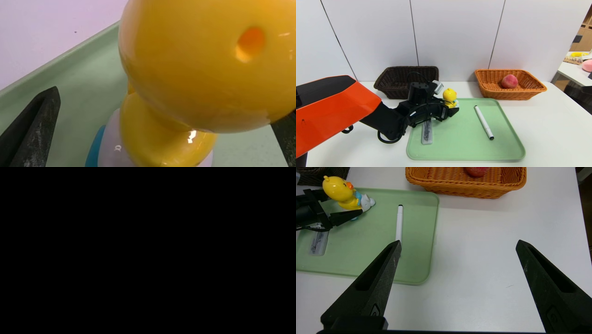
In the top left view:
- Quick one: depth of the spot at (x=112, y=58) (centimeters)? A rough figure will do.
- Around 18 cm.
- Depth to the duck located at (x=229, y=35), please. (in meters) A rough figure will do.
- Its depth is about 0.05 m.
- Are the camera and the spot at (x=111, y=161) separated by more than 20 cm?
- nope
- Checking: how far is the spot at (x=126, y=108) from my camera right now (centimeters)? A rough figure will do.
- 11 cm, roughly.
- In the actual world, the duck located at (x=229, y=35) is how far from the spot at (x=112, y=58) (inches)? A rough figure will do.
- That's roughly 5 in.
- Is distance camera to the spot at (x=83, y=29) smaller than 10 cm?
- nope
